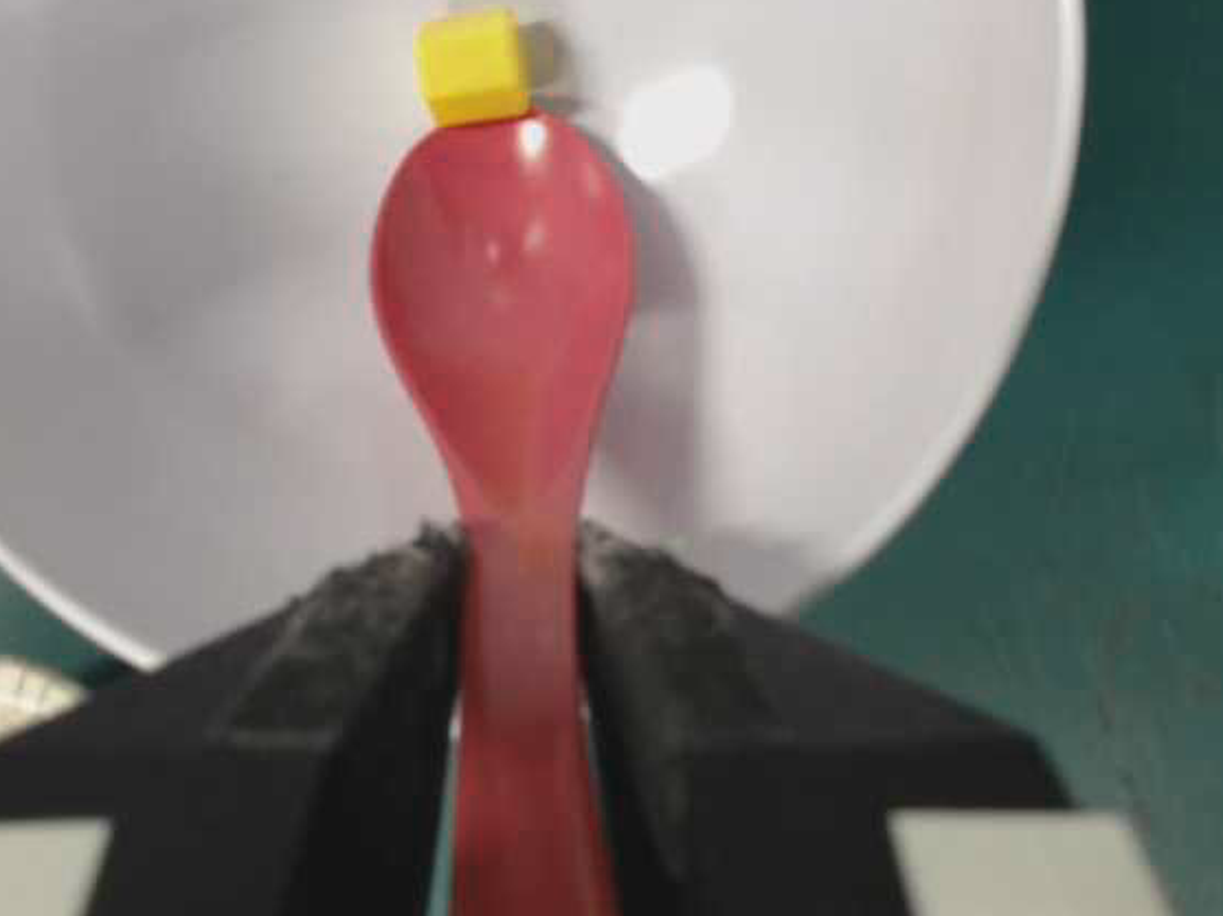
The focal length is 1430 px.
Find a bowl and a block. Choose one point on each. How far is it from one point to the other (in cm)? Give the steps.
Bowl: pixel (139, 280), depth ≈ 20.9 cm
Block: pixel (473, 69), depth ≈ 19.9 cm
Offset across the image ≈ 5.7 cm
Depth offset = 20.9 − 19.9 = 1.0 cm
Distance = √(offset across the image² + depth offset²) = √(5.7² + 1.0²) = 5.8 cm
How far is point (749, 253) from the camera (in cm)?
20.3
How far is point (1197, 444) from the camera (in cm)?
22.2
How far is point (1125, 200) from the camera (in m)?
0.217
